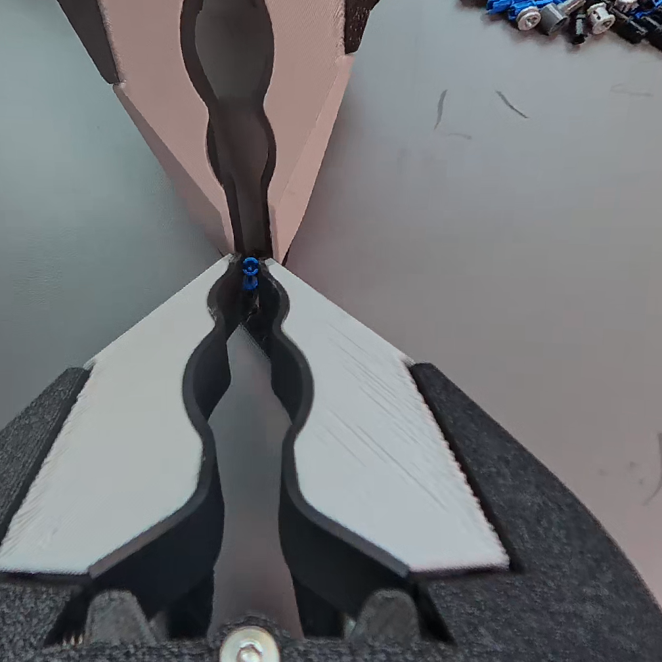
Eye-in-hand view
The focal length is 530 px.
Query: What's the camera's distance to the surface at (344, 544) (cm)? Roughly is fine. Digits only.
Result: 7
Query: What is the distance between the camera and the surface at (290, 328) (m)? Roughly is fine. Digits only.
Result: 0.11
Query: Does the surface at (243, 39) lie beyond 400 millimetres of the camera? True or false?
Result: False
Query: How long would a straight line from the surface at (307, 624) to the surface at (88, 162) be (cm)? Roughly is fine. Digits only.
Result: 17
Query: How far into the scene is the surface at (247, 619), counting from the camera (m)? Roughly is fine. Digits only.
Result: 0.15
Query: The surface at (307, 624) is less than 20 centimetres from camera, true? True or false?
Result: True
